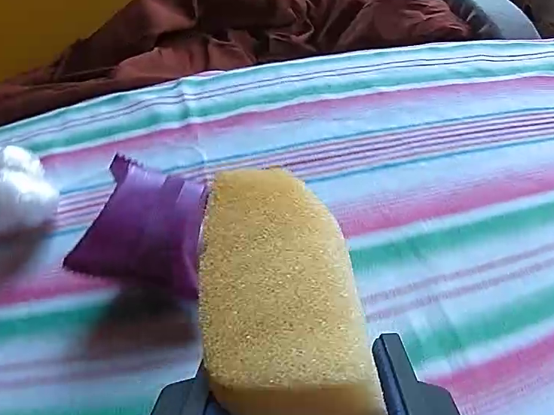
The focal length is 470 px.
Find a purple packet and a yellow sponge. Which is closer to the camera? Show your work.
Purple packet: pixel (148, 228), depth ~ 16.0 cm
Yellow sponge: pixel (280, 292), depth ~ 9.8 cm
Depths: 9.8 < 16.0
Closer to the camera: yellow sponge
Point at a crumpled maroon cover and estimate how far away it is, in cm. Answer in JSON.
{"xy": [215, 21], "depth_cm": 44.4}
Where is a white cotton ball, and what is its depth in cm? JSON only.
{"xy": [8, 187], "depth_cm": 18.5}
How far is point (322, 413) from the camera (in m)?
0.09
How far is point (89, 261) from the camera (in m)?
0.16
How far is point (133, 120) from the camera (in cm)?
26.9
